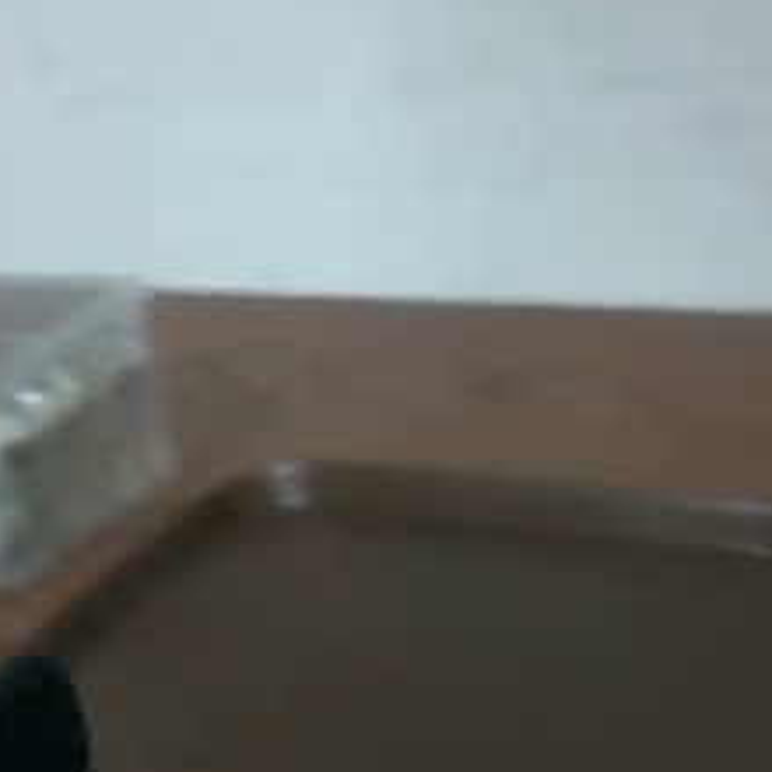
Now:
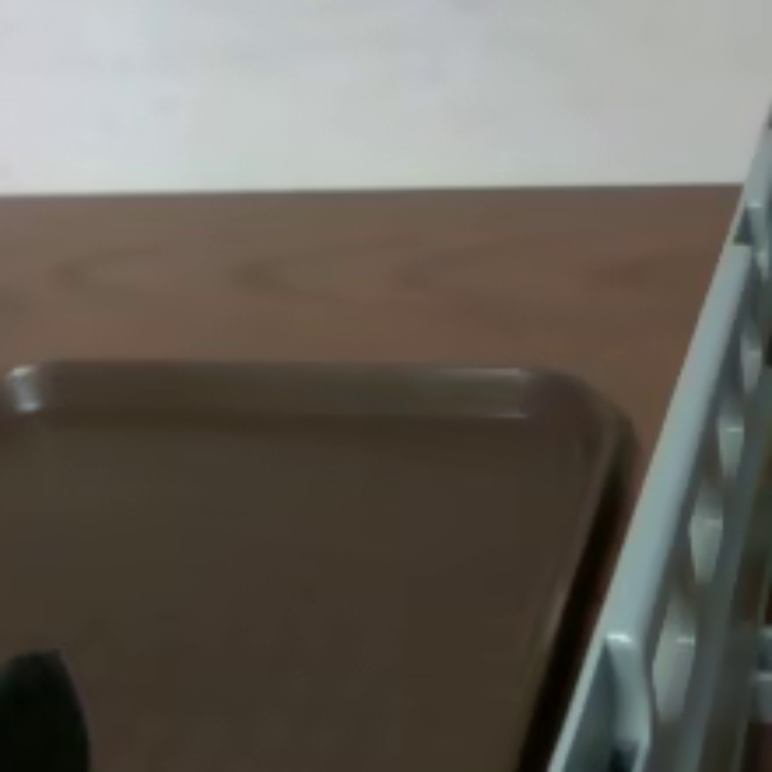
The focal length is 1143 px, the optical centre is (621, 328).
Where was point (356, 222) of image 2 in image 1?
[592, 342]
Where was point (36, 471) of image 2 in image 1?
[300, 566]
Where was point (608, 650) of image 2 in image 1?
out of view
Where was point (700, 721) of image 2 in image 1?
out of view
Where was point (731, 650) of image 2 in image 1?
out of view
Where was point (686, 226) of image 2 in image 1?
out of view
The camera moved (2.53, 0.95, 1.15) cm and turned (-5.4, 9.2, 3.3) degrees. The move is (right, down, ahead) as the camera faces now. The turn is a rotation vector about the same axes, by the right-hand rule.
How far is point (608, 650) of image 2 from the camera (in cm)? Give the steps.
In image 1: out of view, so can't triangulate
Estimated depth ≈ 20.4 cm
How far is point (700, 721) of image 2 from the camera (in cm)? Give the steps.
In image 1: out of view, so can't triangulate
Estimated depth ≈ 24.5 cm
